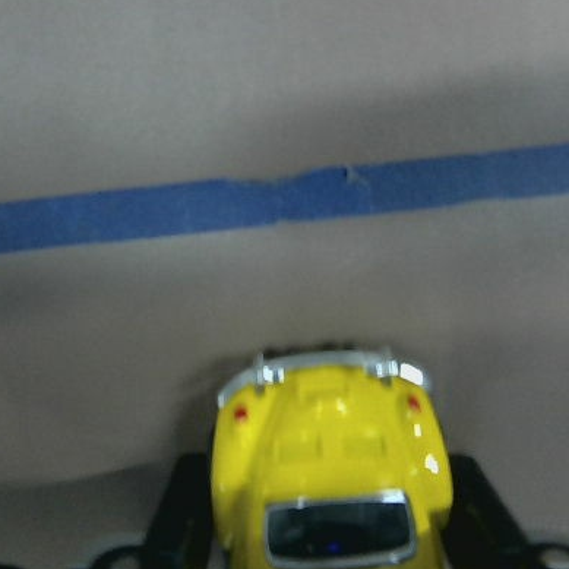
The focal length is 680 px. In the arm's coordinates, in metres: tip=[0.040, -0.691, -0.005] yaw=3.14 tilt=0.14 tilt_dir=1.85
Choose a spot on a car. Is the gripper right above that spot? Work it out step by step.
Car: at (331, 481)
Going straight down, the gripper lands at: (321, 493)
Gap right in the image ≈ -0.002 m
Gap up in the image ≈ 0.022 m
Image right, in the arm's axes = (cos(yaw), sin(yaw)) = (cos(3.14), sin(3.14)) = (-1.000, 0.002)
Image up, in the arm's axes = (-sin(yaw), cos(yaw)) = (-0.002, -1.000)
Move = gap right · image right + gap up · image up = -0.002 · (-1.000, 0.002) + 0.022 · (-0.002, -1.000) = (0.002, -0.022) m
Target = tip + move = (0.040, -0.691) + (0.002, -0.022) = (0.042, -0.713) m
Distance to move = √(0.002² + (-0.022)²) = 0.022 m
Lined up (within 0.02 m)? 0.022 ≥ 0.02, so no
